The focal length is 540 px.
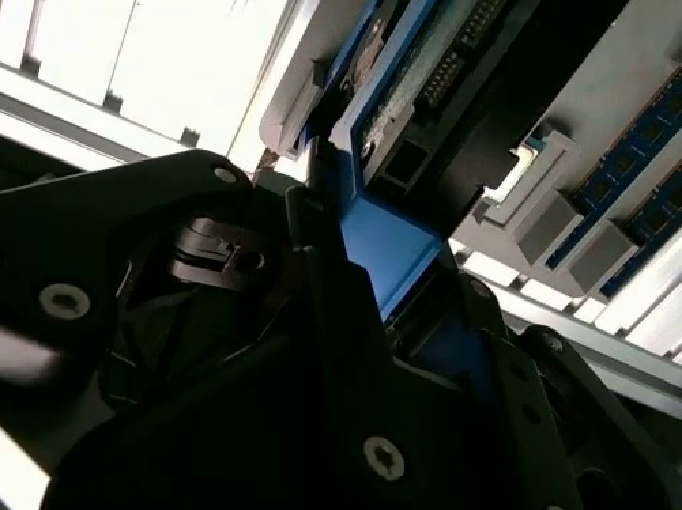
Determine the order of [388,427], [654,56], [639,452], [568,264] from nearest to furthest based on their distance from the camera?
1. [388,427]
2. [639,452]
3. [654,56]
4. [568,264]

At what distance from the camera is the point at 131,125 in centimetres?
25.9

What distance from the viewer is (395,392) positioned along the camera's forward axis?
0.075 m

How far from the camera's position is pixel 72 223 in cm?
7.7

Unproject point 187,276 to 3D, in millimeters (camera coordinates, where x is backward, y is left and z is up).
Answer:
(-106, 30, -4)

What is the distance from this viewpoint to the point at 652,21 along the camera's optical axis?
0.236m

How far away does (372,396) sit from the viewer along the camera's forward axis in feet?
0.238

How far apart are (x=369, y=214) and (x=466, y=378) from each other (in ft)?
0.123

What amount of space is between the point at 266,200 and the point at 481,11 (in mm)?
57

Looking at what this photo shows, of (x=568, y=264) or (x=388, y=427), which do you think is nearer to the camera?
(x=388, y=427)

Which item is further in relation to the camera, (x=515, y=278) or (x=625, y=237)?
(x=515, y=278)

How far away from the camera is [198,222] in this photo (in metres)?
0.102

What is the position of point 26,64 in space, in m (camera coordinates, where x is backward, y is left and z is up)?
(-0.244, 0.149, 0.090)

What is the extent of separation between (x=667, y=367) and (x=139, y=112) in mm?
354

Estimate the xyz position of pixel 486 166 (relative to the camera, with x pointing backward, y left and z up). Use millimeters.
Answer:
(-105, -28, 17)

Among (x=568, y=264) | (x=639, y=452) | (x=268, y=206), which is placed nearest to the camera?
(x=639, y=452)

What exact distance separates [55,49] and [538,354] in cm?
24.4

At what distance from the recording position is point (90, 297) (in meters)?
0.068

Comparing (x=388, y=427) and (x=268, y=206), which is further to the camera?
(x=268, y=206)

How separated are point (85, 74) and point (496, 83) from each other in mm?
218

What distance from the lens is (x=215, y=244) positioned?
0.106m

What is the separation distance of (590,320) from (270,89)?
23.4cm

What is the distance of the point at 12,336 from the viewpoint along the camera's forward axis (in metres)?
0.060
